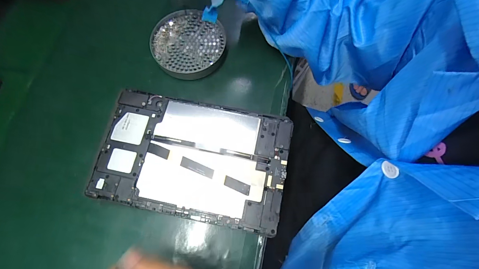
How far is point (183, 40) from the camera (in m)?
0.381
